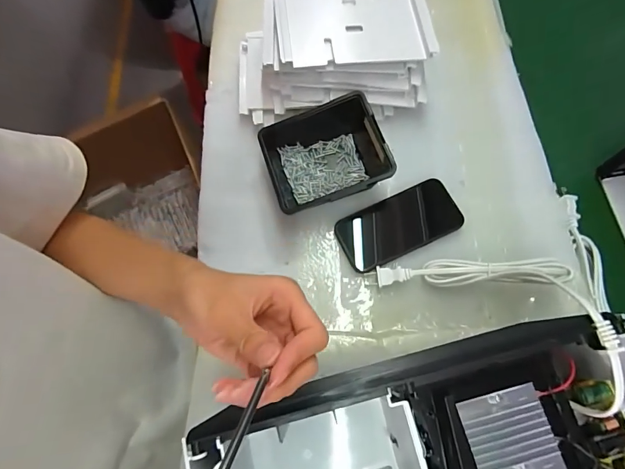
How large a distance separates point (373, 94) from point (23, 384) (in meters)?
0.470

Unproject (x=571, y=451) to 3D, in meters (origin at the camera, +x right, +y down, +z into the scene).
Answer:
(0.204, 0.171, 0.297)

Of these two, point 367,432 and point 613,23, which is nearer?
point 367,432

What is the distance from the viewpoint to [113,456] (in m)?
0.385

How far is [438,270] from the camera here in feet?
1.397

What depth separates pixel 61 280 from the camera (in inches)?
13.43

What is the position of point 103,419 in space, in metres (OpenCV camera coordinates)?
(-0.208, 0.184, 0.375)

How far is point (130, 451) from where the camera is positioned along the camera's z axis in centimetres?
42.0

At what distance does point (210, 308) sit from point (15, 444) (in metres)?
0.182

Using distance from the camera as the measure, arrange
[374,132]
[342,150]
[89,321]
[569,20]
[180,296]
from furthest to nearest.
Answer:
[569,20]
[342,150]
[374,132]
[89,321]
[180,296]

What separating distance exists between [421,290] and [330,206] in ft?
0.489

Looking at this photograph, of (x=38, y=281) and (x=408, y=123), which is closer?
(x=38, y=281)

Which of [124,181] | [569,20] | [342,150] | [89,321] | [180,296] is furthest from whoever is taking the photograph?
[569,20]

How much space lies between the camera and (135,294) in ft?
1.110

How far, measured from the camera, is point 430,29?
45.8cm

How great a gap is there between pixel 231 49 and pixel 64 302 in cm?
40.3

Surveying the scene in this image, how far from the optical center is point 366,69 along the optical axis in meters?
0.465

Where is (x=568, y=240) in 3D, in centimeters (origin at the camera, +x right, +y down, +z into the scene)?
(30.5, 0.7, 45.0)

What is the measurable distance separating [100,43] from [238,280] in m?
1.768

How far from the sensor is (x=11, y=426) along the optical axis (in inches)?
10.97

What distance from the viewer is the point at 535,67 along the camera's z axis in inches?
63.89

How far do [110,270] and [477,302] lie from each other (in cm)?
38.9
